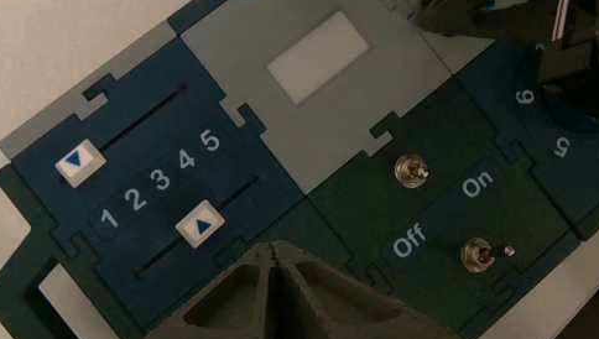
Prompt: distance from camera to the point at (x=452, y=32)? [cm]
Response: Maybe 26.9 centimetres.

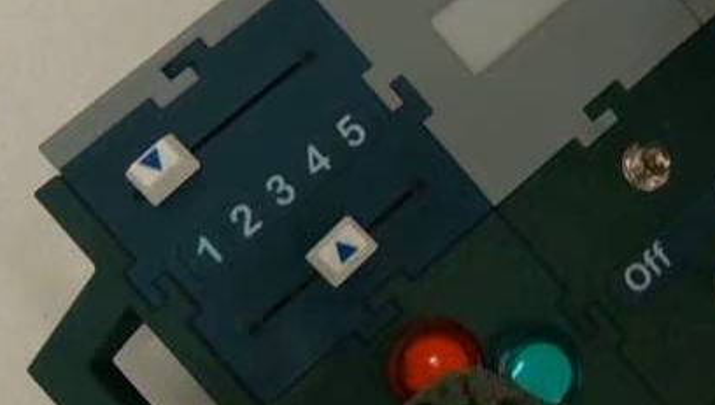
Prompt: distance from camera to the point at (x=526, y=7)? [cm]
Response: Maybe 25.9 centimetres.

